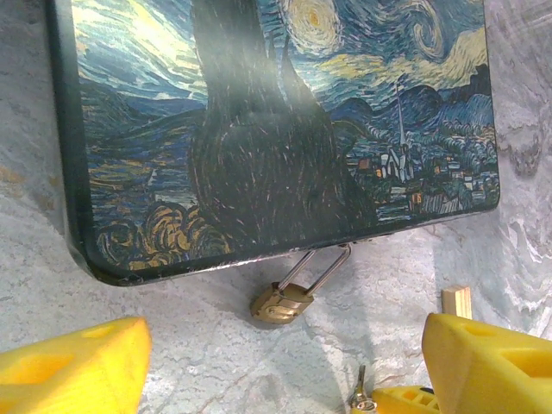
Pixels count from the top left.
### Which would survive longer if the image were gradually cropped from the left: the small tan wooden block at 456,301 or the key at 360,391?
The small tan wooden block

### If the image were flipped horizontally, which would be further left, the padlock at 283,301 or the swirling blue-and-yellow night sky at 379,34?
The swirling blue-and-yellow night sky

### With y measured downward from the top of the image, whose center has the lower y number, the swirling blue-and-yellow night sky at 379,34 or the key at 360,391?
The swirling blue-and-yellow night sky

### Suppose the photo fades out column by column, beginning on the left. Is the key at 360,391 gone before the middle of the picture?
No

### If the swirling blue-and-yellow night sky at 379,34 tows the padlock at 283,301 behind it, which way is the pair heading in the image, right or left?
Right

### Once the picture is rotated 180 degrees, which would have the larger top-origin y pixel value, the small tan wooden block at 456,301 or the key at 360,391?
The small tan wooden block

